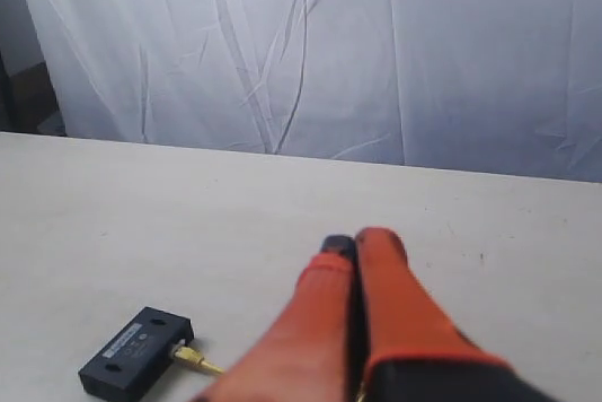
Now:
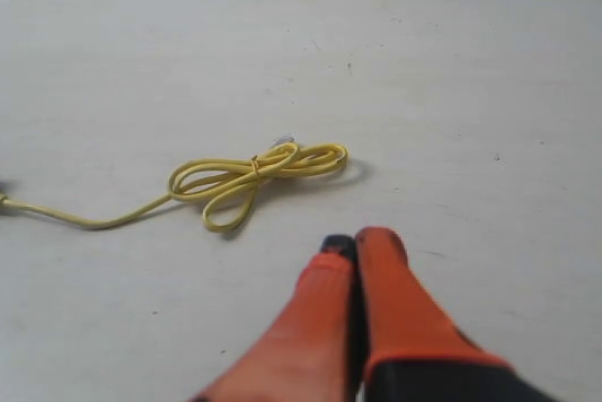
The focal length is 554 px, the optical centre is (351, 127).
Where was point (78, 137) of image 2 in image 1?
[254, 300]
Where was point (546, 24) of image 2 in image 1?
out of view
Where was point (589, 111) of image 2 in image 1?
out of view
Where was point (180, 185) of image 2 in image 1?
hidden
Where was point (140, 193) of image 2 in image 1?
hidden
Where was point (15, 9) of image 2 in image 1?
[206, 163]
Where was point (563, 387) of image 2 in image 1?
out of view
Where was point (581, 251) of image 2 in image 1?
out of view
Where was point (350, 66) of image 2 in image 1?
[481, 255]
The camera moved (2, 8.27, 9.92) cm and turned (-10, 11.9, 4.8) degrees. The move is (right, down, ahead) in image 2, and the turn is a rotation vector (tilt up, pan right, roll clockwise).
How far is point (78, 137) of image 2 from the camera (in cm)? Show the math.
Same point in image 1: (254, 300)
Lens distortion: small
With the camera's turn undone = (254, 300) rotated by (10, -11.9, -4.8) degrees = (147, 217)
Parallax in y = 217 − 137 = 80 px
Pixels from centre = 217 − 127 = 90 px
Depth = (focal length × move down − pixels from centre × move ahead) ÷ parallax = (554 × 8.27 − 90 × 9.92) ÷ 80 = (4581.58 − 892.8) ÷ 80 = 3688.78 ÷ 80 = 46.1 cm
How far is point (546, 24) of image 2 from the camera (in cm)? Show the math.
Same point in image 1: out of view, so can't triangulate
Estimated depth ≈ 57.5 cm
